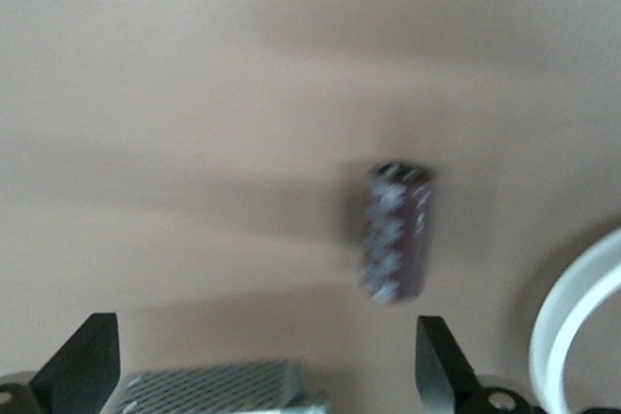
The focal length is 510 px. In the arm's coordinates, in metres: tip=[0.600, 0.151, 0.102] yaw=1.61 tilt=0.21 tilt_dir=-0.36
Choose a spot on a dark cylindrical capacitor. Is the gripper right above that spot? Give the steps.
Dark cylindrical capacitor: at (397, 237)
Spot straight below the gripper: (295, 215)
Gap right in the picture: about 0.050 m
Gap up in the picture: about -0.001 m
Picture right, in the arm's axes = (cos(yaw), sin(yaw)) = (cos(1.61), sin(1.61)) = (-0.039, 0.999)
Picture up, in the arm's axes = (-sin(yaw), cos(yaw)) = (-0.999, -0.039)
Move = gap right * picture right + gap up * picture up = 0.050 * (-0.039, 0.999) + (-0.001) * (-0.999, -0.039) = (-0.001, 0.050) m
New position = tip + move = (0.600, 0.151) + (-0.001, 0.050) = (0.599, 0.201) m
Distance to move = sqrt((-0.001)^2 + 0.050^2) = 0.050 m
Lined up (within 0.02 m)? 0.050 >= 0.02, so no
